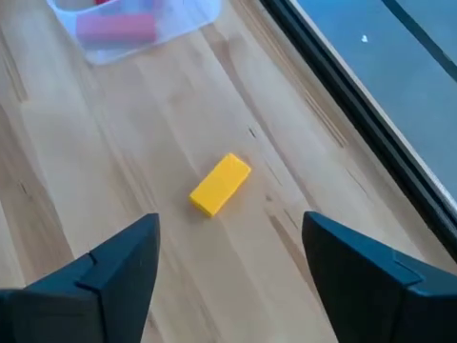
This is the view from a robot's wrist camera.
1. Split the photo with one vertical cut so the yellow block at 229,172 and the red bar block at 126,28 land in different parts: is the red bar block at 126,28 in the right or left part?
left
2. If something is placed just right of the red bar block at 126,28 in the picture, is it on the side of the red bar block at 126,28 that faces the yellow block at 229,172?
yes
